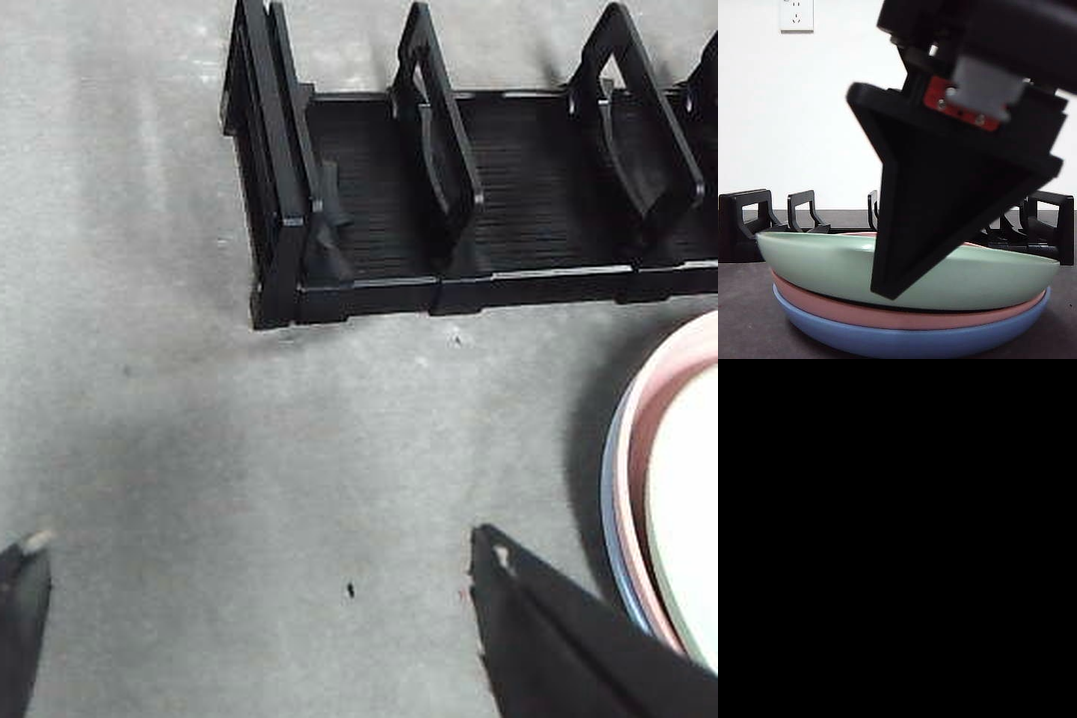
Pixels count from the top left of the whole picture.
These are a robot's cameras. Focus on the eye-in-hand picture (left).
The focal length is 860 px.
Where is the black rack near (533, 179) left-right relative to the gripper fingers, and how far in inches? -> The side-to-side move that centers the gripper on the black rack near (533, 179) is 5.2 inches to the right.
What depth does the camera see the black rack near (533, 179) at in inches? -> The distance from the camera to the black rack near (533, 179) is 16.6 inches.
